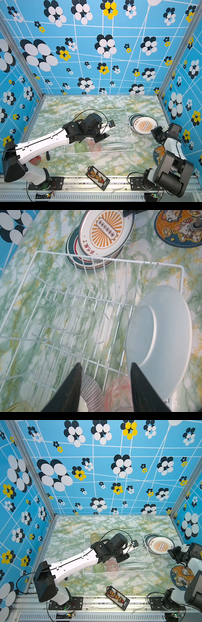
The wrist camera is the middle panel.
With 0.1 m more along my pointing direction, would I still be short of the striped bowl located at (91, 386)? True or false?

False

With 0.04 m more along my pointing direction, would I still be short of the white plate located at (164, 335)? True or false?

True

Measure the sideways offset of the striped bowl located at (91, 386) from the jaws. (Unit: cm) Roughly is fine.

3 to the left

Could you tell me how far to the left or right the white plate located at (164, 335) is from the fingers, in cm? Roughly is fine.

8 to the right

